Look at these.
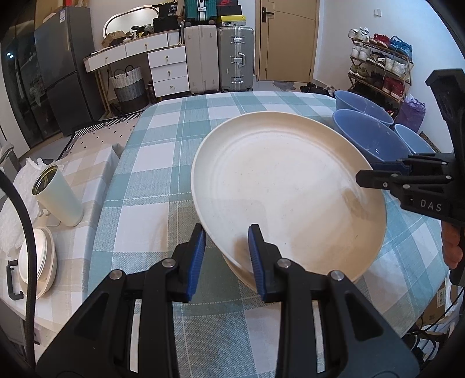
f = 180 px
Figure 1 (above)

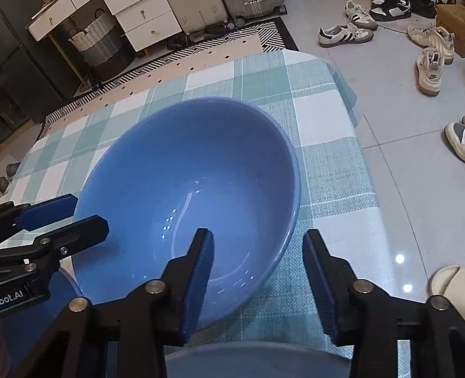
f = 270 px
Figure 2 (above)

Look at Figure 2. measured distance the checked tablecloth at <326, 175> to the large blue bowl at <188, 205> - 0.136 metres
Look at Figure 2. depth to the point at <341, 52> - 1.100 metres
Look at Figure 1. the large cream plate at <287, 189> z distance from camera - 0.198 metres
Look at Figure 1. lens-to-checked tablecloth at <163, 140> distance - 0.417 metres
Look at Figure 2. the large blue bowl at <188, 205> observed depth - 0.238 metres
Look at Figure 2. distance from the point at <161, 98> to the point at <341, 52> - 1.072 metres
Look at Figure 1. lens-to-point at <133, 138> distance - 0.432 metres
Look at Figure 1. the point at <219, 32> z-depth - 1.463 metres
